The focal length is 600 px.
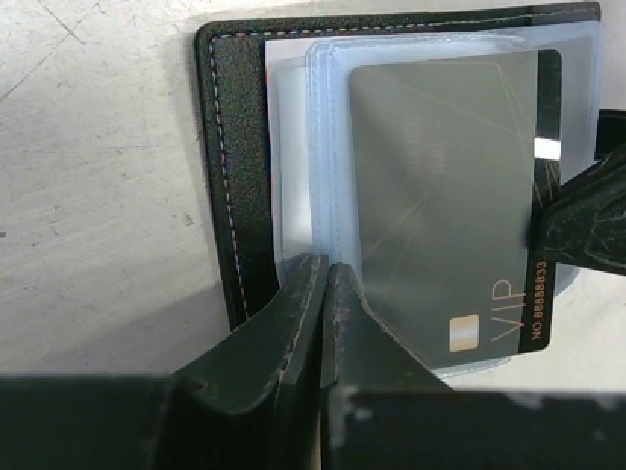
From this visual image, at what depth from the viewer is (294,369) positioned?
0.273 ft

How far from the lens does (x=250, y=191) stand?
5.42 inches

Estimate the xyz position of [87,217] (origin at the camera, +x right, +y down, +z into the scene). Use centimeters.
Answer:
(-4.5, -0.4, 12.1)

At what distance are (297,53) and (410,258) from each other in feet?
0.19

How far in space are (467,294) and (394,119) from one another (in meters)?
0.05

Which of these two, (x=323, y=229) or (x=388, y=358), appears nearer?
(x=388, y=358)

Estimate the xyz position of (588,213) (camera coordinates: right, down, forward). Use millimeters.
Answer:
(70, -5, 146)

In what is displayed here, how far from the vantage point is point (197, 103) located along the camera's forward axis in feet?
0.43

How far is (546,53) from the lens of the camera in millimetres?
152

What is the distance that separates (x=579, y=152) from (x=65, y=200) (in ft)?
0.47

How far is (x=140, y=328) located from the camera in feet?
0.43

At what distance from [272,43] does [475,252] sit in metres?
0.07

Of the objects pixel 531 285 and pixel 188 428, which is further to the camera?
pixel 531 285

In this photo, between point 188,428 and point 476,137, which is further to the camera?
point 476,137

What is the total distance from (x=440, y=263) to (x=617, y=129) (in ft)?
0.30

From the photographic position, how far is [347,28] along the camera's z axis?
14.1cm

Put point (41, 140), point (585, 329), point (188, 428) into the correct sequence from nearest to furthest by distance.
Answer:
1. point (188, 428)
2. point (41, 140)
3. point (585, 329)

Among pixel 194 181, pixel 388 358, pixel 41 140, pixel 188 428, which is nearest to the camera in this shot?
pixel 188 428

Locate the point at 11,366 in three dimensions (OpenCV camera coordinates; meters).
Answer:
(-0.057, 0.025, 0.117)

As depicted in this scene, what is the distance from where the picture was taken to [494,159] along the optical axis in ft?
0.49

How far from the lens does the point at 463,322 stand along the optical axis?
0.524 feet

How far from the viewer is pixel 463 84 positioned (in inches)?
5.57

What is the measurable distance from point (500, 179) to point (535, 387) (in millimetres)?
119
